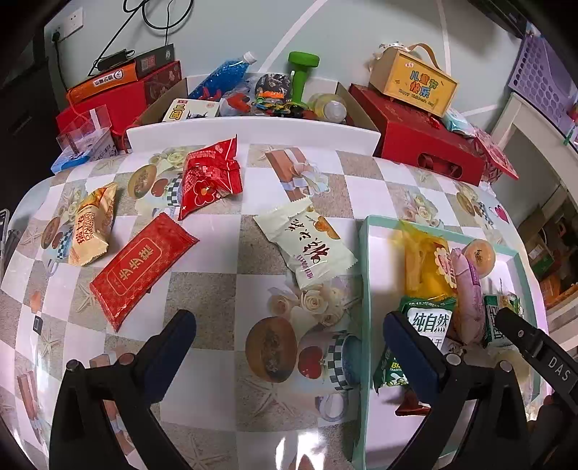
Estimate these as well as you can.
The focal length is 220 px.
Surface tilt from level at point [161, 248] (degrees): 6
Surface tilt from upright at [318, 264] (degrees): 69
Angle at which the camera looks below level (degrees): 55
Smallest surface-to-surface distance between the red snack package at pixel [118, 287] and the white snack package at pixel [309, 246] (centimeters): 5.8
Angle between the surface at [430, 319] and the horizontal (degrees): 30
